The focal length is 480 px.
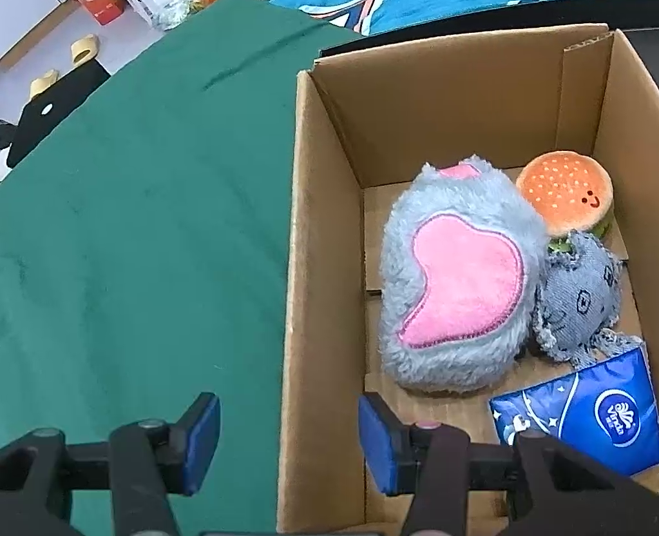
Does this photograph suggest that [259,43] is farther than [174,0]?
No

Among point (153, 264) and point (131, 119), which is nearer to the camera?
point (153, 264)

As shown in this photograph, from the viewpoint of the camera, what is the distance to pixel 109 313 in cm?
32.7

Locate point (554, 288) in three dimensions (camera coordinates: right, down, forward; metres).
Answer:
(0.090, 0.007, 0.176)

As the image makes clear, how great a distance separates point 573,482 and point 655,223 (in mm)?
140

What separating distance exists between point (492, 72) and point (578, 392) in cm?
14.1

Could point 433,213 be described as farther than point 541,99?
No

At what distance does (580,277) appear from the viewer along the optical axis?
17.8 centimetres

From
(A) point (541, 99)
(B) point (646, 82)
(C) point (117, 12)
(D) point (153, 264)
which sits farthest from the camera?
(C) point (117, 12)

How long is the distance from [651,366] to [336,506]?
0.502 feet

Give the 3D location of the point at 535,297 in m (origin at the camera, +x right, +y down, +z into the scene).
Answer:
(0.079, 0.010, 0.171)

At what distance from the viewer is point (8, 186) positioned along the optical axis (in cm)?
47.3

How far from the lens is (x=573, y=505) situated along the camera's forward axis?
0.063 meters

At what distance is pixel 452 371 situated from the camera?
6.75 inches

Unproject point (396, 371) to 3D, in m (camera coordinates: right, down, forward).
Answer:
(0.026, 0.039, 0.176)

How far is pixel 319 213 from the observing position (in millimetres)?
185

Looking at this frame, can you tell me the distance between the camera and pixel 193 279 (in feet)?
1.029

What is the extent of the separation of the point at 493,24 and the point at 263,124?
7.50 inches

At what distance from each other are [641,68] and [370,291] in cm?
16.8

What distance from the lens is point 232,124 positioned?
1.230ft

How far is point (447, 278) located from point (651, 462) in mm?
117

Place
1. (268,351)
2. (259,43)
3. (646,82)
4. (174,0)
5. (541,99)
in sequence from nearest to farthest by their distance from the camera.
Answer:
(646,82) < (541,99) < (268,351) < (259,43) < (174,0)

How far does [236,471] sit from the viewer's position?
0.240 metres
